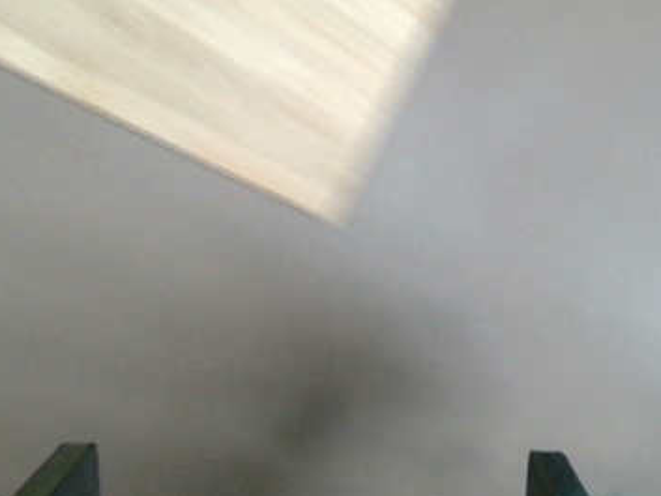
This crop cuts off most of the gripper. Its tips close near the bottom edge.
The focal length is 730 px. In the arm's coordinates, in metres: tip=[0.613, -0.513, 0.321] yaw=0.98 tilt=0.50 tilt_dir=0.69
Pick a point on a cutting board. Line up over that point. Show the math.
Cutting board: pixel (268, 62)
Spot straight below the gripper: (97, 218)
Error right in the picture ≈ 0.114 m
Error up in the picture ≈ 0.091 m
Picture right, in the arm's axes = (cos(yaw), sin(yaw)) = (cos(0.98), sin(0.98)) = (0.557, 0.830)
Picture up, in the arm's axes = (-sin(yaw), cos(yaw)) = (-0.830, 0.557)
Move = error right · picture right + error up · picture up = 0.114 · (0.557, 0.830) + 0.091 · (-0.830, 0.557) = (-0.012, 0.145) m
Target = tip + move = (0.613, -0.513) + (-0.012, 0.145) = (0.601, -0.368) m
Length of the move = √((-0.012)² + 0.145²) = 0.145 m
Lined up before the move (within 0.02 m)? 0.145 ≥ 0.02, so no
